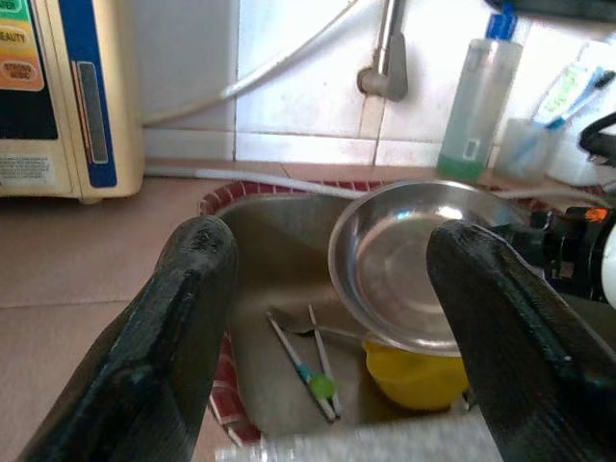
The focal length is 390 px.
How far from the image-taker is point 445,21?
0.479m

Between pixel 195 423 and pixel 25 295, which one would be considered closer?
pixel 195 423

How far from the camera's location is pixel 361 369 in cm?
40.1

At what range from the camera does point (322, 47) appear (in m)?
0.449

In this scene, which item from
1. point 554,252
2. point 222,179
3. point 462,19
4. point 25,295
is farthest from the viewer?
point 462,19

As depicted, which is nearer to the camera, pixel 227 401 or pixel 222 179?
pixel 227 401

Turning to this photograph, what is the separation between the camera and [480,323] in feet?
0.258

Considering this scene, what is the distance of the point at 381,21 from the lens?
45.5cm

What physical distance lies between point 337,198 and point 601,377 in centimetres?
39.0

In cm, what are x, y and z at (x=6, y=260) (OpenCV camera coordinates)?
(-19.5, 1.9, 24.8)

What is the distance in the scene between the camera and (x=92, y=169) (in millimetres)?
284

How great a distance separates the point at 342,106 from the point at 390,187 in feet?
0.668

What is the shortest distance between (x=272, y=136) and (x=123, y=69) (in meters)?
0.224

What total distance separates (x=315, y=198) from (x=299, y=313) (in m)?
0.137

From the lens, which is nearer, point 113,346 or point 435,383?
point 113,346

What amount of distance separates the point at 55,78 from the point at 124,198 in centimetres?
11.5

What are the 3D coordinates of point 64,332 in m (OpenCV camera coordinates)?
(-0.129, 0.053, 0.203)

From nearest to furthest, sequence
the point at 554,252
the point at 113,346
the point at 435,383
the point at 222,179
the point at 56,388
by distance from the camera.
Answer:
the point at 113,346, the point at 56,388, the point at 554,252, the point at 435,383, the point at 222,179

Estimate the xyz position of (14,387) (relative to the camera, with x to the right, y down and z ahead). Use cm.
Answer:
(-13.1, 6.9, 17.2)

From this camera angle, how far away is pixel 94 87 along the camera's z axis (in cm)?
26.2

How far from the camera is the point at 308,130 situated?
489 millimetres

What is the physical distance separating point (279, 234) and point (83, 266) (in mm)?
218

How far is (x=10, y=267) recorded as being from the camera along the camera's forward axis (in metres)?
0.242
